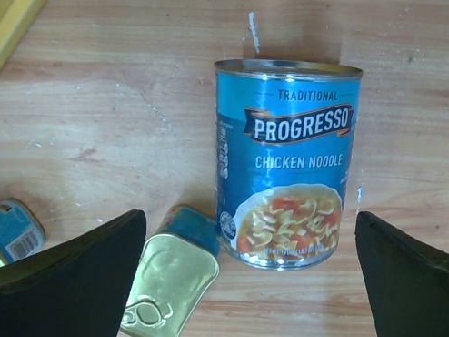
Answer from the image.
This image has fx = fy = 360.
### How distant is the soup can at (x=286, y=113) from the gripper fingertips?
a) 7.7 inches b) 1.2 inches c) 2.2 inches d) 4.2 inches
c) 2.2 inches

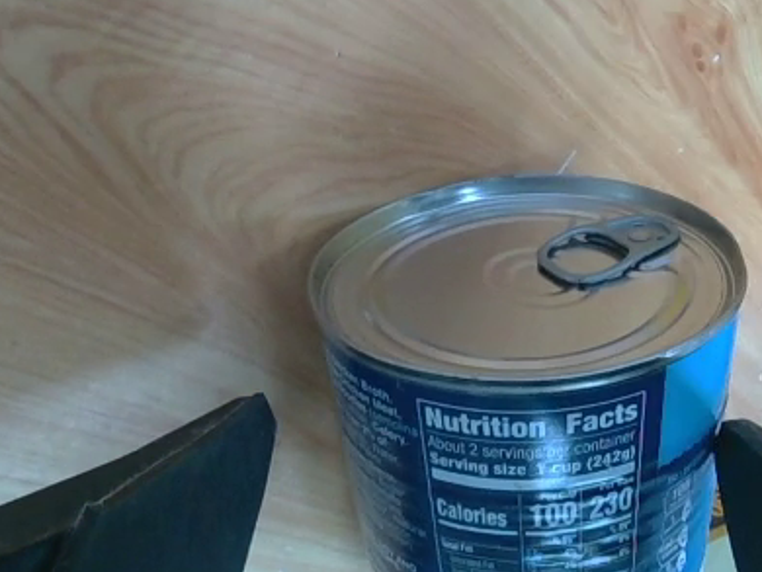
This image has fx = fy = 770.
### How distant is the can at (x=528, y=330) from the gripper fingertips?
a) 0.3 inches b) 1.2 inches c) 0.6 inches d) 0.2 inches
b) 1.2 inches

